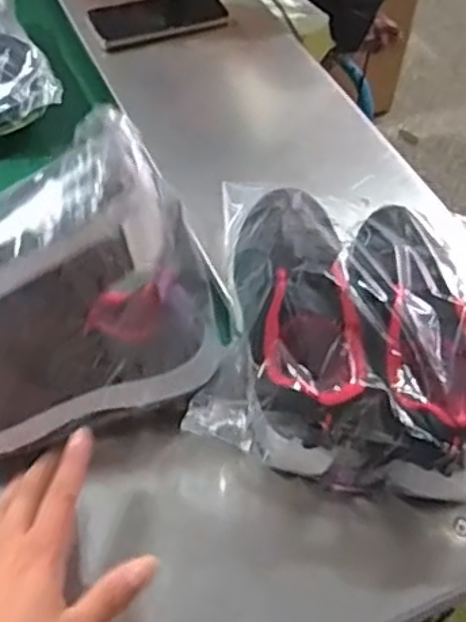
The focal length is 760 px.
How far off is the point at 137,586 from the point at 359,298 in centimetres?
25.3

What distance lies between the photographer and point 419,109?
1.944m

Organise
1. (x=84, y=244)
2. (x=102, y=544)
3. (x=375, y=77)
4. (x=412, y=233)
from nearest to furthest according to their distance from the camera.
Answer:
(x=84, y=244)
(x=102, y=544)
(x=412, y=233)
(x=375, y=77)

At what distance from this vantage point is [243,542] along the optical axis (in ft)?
1.793

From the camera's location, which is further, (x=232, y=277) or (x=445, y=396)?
(x=232, y=277)

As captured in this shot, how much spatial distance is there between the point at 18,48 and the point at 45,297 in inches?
16.15

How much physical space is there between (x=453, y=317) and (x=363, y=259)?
0.260 ft

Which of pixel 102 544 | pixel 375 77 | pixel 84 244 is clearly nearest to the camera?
pixel 84 244

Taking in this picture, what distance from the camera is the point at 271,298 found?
1.854 feet

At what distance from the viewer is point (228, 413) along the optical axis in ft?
1.742

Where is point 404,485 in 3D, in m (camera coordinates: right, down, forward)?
(0.121, 0.123, 0.553)

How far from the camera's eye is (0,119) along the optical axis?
2.621 feet

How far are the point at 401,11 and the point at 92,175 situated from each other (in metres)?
1.434

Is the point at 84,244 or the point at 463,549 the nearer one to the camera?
the point at 84,244

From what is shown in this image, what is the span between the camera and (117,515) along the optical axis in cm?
54.9

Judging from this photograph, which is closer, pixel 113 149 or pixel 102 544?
pixel 113 149

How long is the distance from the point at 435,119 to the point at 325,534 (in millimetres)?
1569

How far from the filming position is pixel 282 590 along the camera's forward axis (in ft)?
1.726

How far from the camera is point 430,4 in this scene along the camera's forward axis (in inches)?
88.96

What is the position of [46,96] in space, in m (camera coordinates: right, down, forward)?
(-0.200, -0.229, 0.794)

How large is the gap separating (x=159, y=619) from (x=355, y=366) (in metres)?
0.215

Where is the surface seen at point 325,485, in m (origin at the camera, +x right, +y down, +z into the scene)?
(0.068, 0.128, 0.572)

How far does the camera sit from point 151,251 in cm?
50.3
